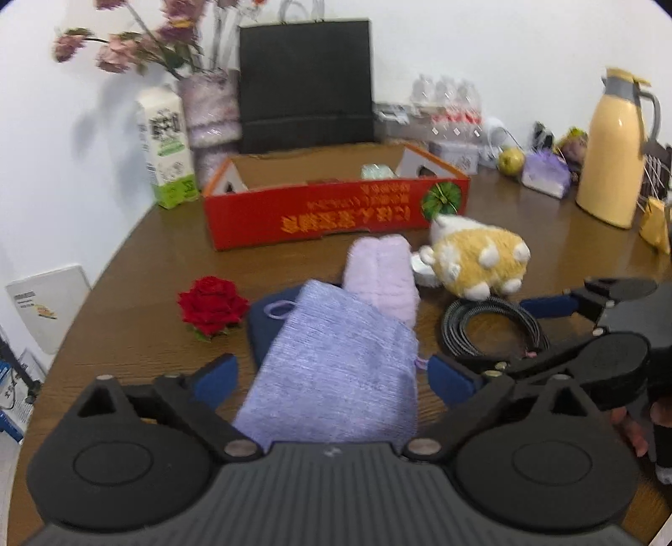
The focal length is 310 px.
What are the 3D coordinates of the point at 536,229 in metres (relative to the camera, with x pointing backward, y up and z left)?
(-0.396, 0.074, -0.306)

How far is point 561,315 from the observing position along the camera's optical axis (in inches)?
8.03

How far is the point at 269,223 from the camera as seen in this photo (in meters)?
0.352

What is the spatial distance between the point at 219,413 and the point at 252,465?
15.1 centimetres

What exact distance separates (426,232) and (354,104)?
0.317m

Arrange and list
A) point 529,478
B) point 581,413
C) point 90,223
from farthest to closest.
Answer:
1. point 90,223
2. point 581,413
3. point 529,478

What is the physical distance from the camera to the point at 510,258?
239 millimetres

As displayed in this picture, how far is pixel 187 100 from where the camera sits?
1.505 feet

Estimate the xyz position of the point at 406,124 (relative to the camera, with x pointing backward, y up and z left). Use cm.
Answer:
(-56.2, 30.8, -14.6)

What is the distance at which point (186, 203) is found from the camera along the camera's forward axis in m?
0.536

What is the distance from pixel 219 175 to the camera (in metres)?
0.406

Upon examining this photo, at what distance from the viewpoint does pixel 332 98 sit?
0.521 m

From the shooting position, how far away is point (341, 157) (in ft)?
1.759

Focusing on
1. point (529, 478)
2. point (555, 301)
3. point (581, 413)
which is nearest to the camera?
point (529, 478)

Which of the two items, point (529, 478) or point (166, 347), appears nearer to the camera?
point (529, 478)

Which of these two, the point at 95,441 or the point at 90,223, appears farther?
the point at 90,223

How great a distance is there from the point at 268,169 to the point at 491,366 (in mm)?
487

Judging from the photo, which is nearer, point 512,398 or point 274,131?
point 512,398

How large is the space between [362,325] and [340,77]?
0.505 metres

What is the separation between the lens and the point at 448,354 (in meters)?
0.219

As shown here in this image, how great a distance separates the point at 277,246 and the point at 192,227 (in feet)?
0.535

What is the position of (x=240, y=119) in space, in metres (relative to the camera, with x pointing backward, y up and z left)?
(-0.518, 0.299, 0.174)

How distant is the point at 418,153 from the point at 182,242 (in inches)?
15.81
